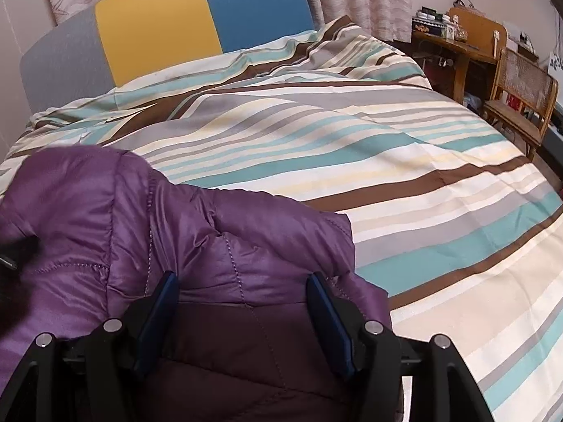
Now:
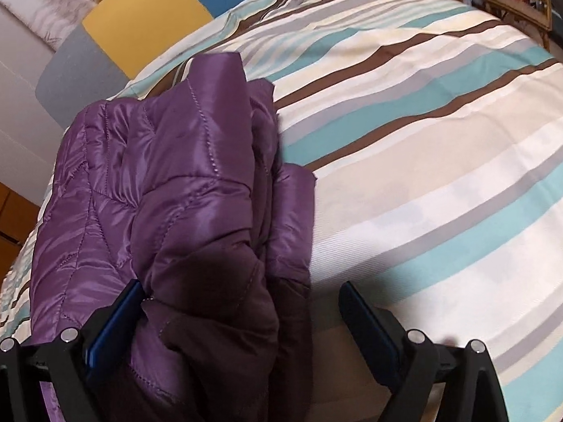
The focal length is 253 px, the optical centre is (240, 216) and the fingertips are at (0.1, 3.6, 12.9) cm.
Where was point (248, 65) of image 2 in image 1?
[279, 132]
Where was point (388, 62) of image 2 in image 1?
[439, 190]
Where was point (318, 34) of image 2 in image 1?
[370, 128]
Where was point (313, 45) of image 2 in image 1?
[363, 141]
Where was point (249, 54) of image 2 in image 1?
[283, 120]
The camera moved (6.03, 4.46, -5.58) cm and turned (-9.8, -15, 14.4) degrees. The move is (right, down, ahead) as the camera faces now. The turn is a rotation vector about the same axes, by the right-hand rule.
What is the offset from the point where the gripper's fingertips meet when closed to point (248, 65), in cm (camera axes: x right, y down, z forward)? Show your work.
Same point in image 1: (279, 132)
Lens distortion: large, but it has little effect on this depth
Without the rotation = (279, 132) rotated by (9.8, 15, -14.4) degrees = (325, 55)
Disparity in x = 325 - 248 = 77 px
Pixels from centre = 325 - 240 = 85 px
Depth = (focal length * move right - pixels from centre * move ahead) / disparity = (253 * 6.03 - 85 * (-5.58)) / 77 = (1525.59 - (-474.3)) / 77 = 1999.89 / 77 = 26.0 cm
Right of the camera ~ 1.0 cm
Down from the camera ~ -17.8 cm
From the fingertips = (right, down, depth) - fingertips = (1.0, -17.8, 26.0) - (0.1, 3.6, 12.9) = (0.9, -21.4, 13.1) cm
Between the fingers? no
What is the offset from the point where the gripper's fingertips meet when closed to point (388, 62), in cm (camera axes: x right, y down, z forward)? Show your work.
Same point in image 1: (439, 190)
Lens distortion: too large to triangulate
Depth by eye ~ 16.0 cm
Right of the camera ~ 12.8 cm
Down from the camera ~ -13.4 cm
From the fingertips = (right, down, depth) - fingertips = (12.8, -13.4, 16.0) - (0.1, 3.6, 12.9) = (12.7, -17.0, 3.1) cm
Between the fingers? no
